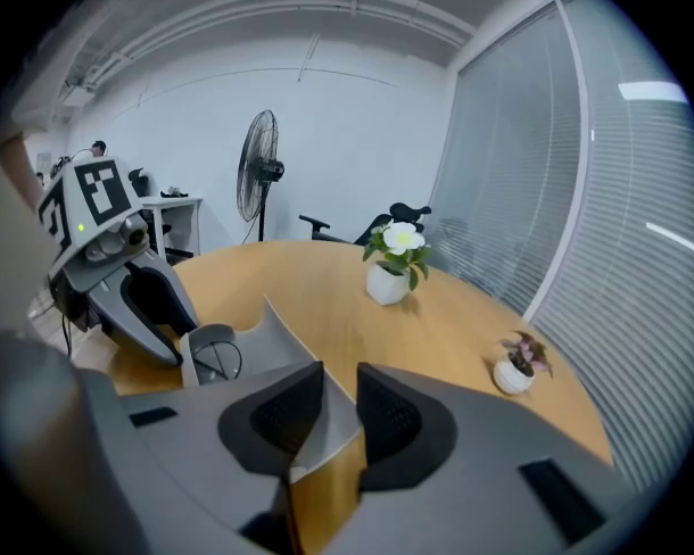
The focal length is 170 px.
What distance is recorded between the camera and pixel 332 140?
126.3cm

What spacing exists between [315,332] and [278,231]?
1599mm

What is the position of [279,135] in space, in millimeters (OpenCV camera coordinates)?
(-622, -1321, 1265)

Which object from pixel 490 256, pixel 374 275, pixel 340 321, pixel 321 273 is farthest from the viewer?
pixel 490 256

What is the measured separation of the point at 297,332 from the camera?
0.695 feet

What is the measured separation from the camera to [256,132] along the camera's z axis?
88.7 centimetres

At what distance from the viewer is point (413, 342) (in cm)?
24.3

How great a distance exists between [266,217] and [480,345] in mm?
1791

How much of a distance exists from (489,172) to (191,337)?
1.24 meters

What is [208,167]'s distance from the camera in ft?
4.32

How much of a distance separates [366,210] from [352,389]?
1.50m

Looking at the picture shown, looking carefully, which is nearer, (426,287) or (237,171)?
(426,287)

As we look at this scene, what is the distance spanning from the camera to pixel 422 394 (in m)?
0.06

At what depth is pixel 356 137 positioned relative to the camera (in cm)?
123.9

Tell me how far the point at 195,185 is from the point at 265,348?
2253 millimetres

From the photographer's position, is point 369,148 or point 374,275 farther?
point 369,148

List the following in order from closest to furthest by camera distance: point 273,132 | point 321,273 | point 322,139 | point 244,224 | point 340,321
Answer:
1. point 340,321
2. point 321,273
3. point 273,132
4. point 322,139
5. point 244,224

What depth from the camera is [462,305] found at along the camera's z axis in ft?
1.37

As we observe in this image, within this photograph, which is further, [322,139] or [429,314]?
[322,139]

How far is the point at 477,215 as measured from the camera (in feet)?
2.56

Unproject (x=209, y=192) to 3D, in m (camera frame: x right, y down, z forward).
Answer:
(-1.446, -0.903, 1.414)

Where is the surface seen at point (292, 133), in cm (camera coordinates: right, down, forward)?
(-48.4, -131.2, 125.2)

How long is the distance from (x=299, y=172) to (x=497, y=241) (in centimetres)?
155.4
